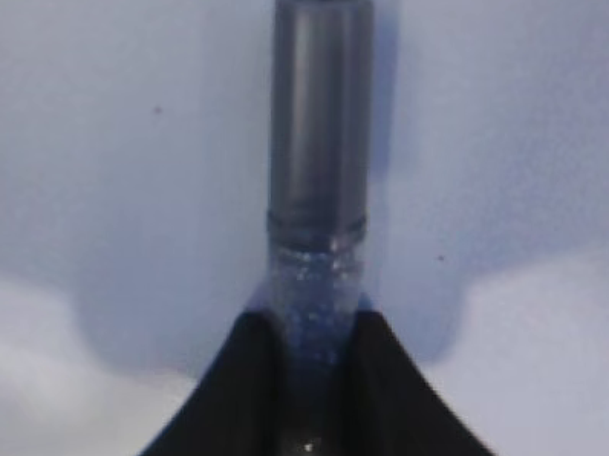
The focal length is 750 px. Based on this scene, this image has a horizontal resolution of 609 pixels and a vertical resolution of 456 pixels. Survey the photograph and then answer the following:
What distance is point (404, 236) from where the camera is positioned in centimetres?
11.5

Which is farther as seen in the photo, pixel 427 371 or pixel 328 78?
pixel 427 371

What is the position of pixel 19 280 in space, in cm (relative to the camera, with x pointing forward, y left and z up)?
(11.9, 4.5, -0.8)

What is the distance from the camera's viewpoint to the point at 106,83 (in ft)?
0.34

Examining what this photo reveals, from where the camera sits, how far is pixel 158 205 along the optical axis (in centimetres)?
11.3

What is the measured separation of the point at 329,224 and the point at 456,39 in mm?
31

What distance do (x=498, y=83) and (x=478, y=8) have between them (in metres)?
0.01

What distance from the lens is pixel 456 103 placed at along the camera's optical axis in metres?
0.10

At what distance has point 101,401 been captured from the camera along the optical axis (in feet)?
0.42

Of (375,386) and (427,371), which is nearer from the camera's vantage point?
(375,386)

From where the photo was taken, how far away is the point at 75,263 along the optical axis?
4.63 inches

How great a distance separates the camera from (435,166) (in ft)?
0.36

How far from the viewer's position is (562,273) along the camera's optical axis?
0.12 metres

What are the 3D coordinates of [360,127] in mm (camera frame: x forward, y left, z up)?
(99, -7, 13)

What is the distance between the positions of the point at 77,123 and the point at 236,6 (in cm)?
2.9

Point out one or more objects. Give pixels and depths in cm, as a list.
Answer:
- colored glue (319,207): 10.1 cm

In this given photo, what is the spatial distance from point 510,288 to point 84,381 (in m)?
0.07
